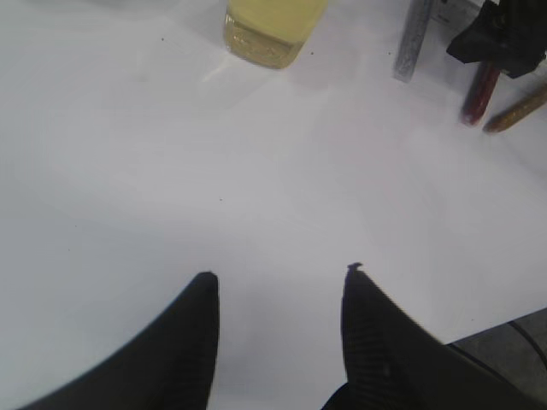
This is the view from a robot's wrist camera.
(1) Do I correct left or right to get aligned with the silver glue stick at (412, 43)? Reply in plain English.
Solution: The lateral correction needed for the silver glue stick at (412, 43) is to the right.
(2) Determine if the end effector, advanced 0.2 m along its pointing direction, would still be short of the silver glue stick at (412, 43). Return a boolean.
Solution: True
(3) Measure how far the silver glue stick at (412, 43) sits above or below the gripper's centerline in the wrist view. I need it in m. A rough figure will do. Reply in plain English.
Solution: To bring the jaws onto the silver glue stick at (412, 43) vertically in the wrist view, the gripper should travel 0.06 m up.
